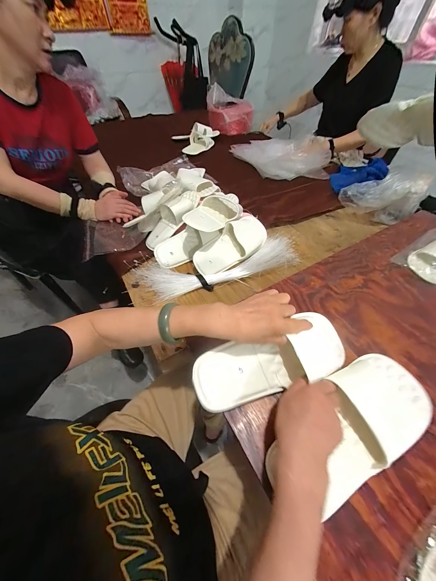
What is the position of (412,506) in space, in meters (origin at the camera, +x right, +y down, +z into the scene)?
(0.242, 0.269, 0.256)

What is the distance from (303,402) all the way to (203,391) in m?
0.14

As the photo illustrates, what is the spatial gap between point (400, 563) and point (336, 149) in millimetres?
1433

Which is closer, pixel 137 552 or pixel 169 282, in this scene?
pixel 137 552

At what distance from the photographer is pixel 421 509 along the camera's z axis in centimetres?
25.5

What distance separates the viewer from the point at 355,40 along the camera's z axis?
3.500 ft

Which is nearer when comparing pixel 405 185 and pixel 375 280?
pixel 375 280

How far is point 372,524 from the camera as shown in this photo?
0.817 feet

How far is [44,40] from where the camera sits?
0.56 metres

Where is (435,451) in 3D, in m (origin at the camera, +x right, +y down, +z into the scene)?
(0.305, 0.226, 0.290)

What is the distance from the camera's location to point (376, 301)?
1.512 ft

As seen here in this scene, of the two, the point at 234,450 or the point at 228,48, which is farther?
the point at 228,48

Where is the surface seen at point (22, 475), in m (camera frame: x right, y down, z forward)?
(-0.167, 0.158, 0.176)

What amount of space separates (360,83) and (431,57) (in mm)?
1036

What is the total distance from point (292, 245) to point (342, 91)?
4.324 ft

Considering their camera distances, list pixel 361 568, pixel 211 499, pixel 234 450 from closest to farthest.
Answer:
pixel 361 568, pixel 211 499, pixel 234 450

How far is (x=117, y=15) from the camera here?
5.433 ft

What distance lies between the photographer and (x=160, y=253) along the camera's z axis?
22.95 inches

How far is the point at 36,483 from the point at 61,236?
760 millimetres

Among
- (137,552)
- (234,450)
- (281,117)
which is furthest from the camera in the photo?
(281,117)

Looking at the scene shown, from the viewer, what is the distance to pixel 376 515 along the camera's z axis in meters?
0.25

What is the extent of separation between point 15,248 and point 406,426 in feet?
3.81

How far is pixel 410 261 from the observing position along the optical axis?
53.0 cm
